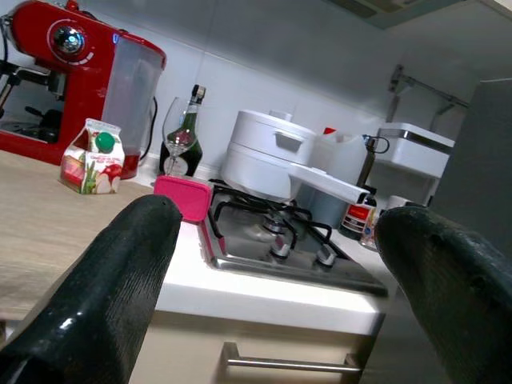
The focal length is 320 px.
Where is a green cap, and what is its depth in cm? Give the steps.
Location: (106, 142)
Edge pixels: (105, 132), (105, 153)
Size in the image = 153 - 132 = 21 px
True size ≈ 3.4 cm
Depth = focal length × true size / size in the image = 320 × 3.4 / 21 = 51.8 cm
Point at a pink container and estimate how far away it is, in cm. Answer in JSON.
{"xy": [190, 195], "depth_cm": 53.2}
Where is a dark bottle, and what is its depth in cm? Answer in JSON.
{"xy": [187, 162], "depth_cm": 77.1}
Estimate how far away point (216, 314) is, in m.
0.367
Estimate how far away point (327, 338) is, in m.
0.434
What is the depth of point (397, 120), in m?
1.036
